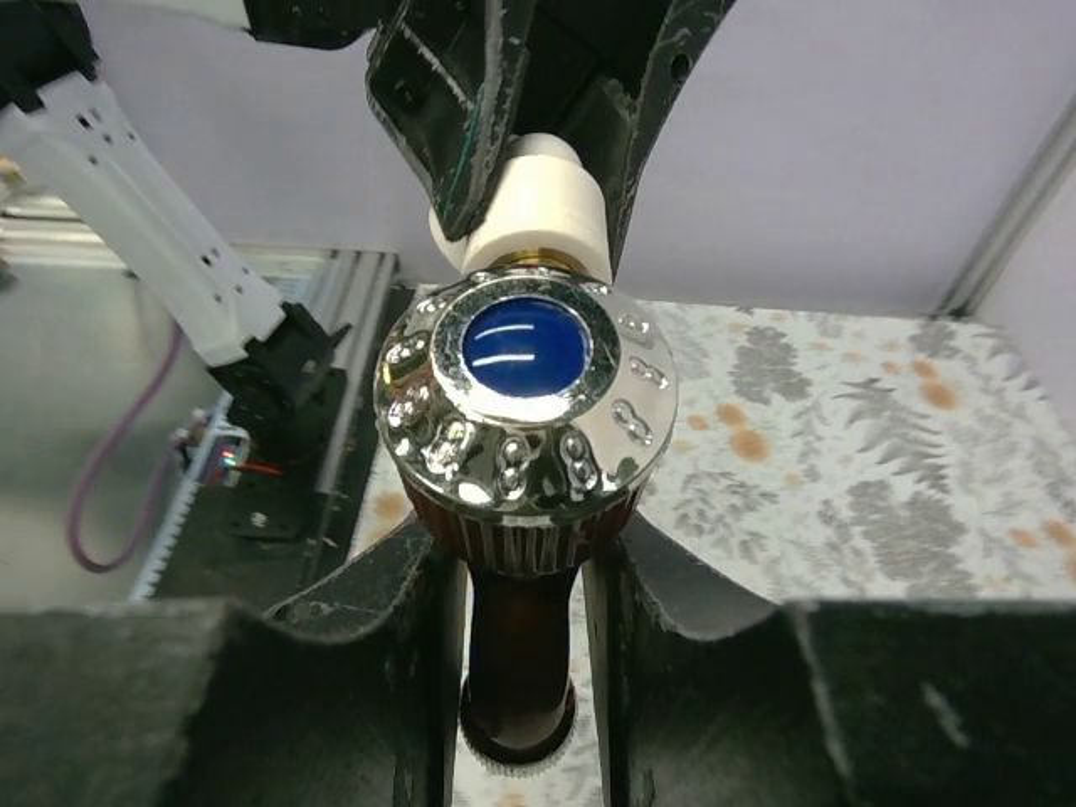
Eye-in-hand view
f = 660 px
**Output the position of the white fitting relative to the camera: x, y, z in inches, axes x right, y down, z forward.**
(-0.1, -1.9, 6.2)

